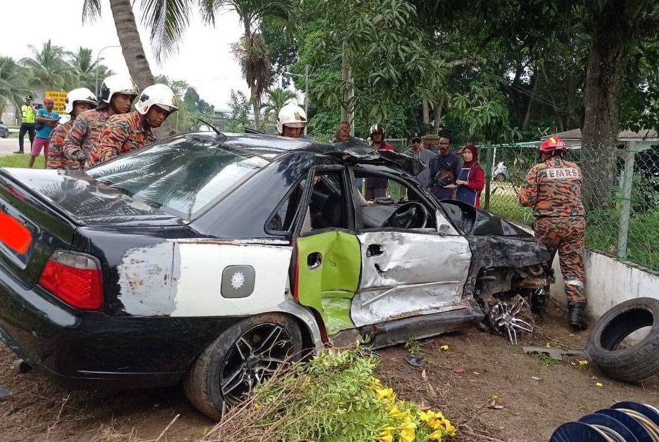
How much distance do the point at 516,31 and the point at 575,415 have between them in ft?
19.4

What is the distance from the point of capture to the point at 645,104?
854cm

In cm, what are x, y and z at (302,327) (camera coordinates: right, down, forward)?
(-16, 62, 334)

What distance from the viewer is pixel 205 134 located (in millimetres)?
4125

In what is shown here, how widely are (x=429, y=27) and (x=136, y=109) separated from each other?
4685 millimetres

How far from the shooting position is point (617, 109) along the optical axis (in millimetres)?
7039

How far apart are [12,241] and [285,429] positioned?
1658 millimetres

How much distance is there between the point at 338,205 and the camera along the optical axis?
394cm

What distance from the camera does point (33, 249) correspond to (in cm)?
267

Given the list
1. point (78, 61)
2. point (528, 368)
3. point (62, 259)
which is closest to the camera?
point (62, 259)

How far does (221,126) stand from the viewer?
30.2 m

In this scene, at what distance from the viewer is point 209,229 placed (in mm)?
2877

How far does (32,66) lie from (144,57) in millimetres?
58657

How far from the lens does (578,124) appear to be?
24.8ft

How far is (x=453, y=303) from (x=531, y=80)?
2833 cm

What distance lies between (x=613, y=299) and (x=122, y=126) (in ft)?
15.6

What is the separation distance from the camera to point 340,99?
262 inches

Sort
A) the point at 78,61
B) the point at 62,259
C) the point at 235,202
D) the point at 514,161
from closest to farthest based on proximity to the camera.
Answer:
the point at 62,259
the point at 235,202
the point at 514,161
the point at 78,61

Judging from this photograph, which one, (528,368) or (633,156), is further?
(633,156)

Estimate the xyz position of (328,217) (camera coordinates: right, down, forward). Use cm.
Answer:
(-1, -3, 398)

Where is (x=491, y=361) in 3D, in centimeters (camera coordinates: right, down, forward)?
(126, 109, 446)

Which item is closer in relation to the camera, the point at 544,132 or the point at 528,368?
the point at 528,368
